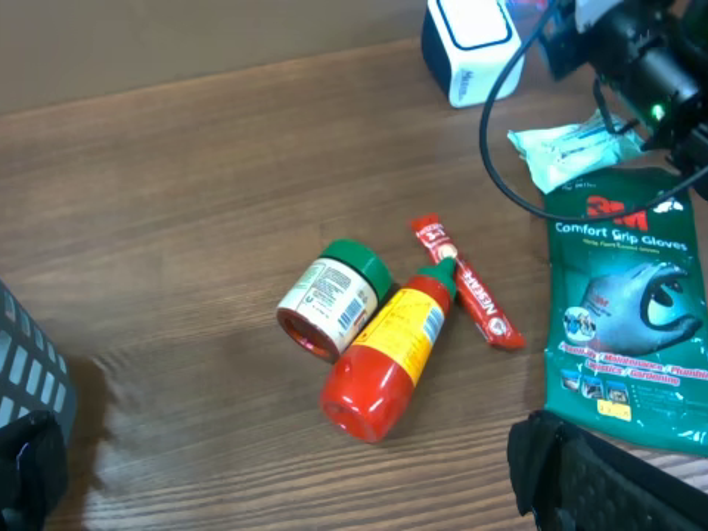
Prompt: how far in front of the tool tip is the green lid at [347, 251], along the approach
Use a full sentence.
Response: The forward offset of the green lid at [347, 251] from the gripper's fingertips along the gripper's axis is 0.290m.

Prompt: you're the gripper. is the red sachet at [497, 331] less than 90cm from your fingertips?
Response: yes

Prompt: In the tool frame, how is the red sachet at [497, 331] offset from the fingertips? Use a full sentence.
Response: The TCP reaches the red sachet at [497, 331] after a tool-frame translation of 0.172m right, 0.154m down and 0.268m forward.

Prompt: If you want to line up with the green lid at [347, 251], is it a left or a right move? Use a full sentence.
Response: To bring the tool in line with the green lid at [347, 251], nudge it right.

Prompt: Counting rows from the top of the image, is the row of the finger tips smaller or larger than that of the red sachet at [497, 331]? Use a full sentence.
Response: The row number is larger for the finger tips.

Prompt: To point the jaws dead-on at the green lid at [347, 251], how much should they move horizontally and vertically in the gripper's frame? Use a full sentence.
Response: To line the gripper up with the green lid at [347, 251] in its own frame, it should move 0.044m right and 0.090m down.

